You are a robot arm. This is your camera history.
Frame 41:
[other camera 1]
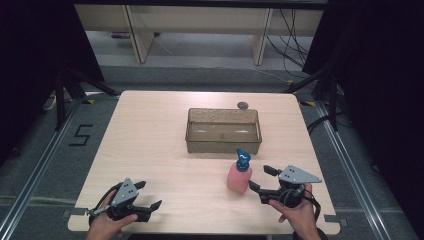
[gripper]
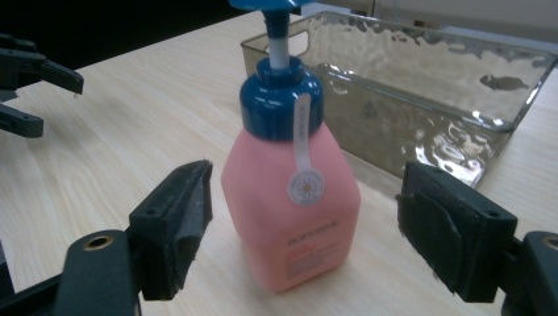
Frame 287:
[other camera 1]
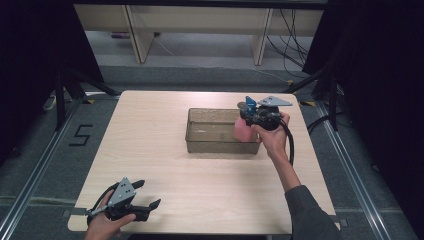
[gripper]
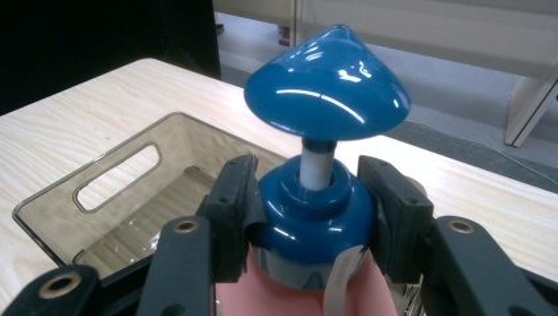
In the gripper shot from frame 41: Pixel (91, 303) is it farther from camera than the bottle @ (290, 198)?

no

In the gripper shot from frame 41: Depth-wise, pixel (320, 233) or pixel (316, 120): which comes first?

Should be pixel (316, 120).

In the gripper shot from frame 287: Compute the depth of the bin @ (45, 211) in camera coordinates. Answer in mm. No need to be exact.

Roughly 219 millimetres.

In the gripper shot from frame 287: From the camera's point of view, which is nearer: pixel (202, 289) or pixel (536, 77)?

Pixel (202, 289) is in front.

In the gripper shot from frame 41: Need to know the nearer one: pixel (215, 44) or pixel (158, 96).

I'd say pixel (158, 96).

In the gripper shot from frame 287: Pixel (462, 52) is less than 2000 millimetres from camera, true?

yes

